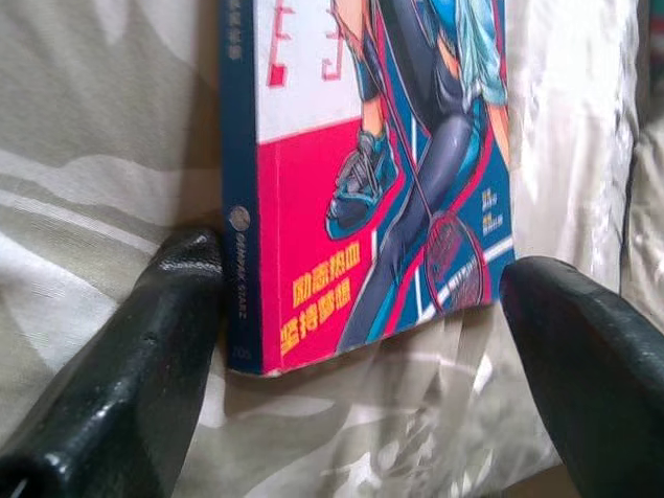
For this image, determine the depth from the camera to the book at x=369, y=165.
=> Estimated at 114 mm.
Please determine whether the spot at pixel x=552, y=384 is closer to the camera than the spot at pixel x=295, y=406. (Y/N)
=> Y
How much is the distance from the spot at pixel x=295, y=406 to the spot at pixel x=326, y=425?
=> ~18 mm
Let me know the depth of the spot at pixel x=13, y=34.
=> Its depth is about 68 mm.
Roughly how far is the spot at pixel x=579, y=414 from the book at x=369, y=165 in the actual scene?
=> Approximately 74 mm.
